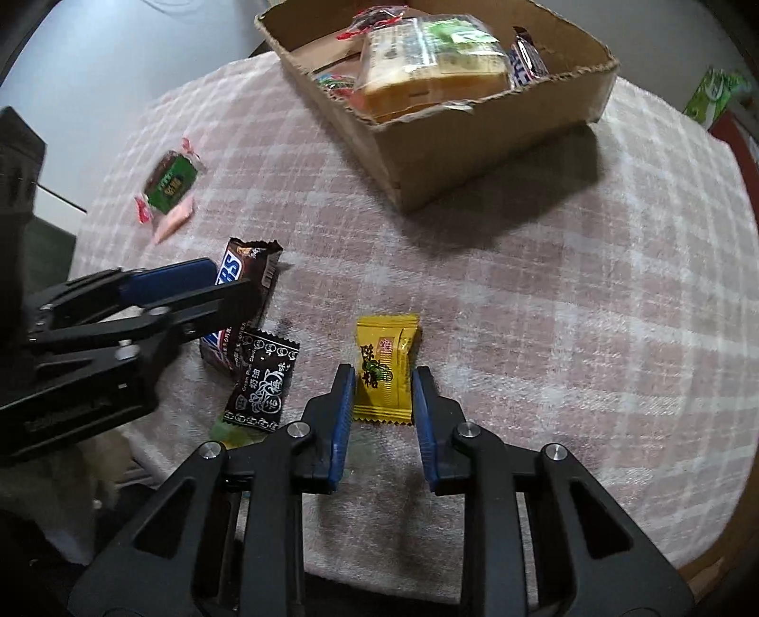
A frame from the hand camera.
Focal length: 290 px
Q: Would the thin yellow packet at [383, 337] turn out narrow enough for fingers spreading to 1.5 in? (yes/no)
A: yes
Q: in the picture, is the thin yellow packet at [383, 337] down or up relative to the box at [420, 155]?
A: down
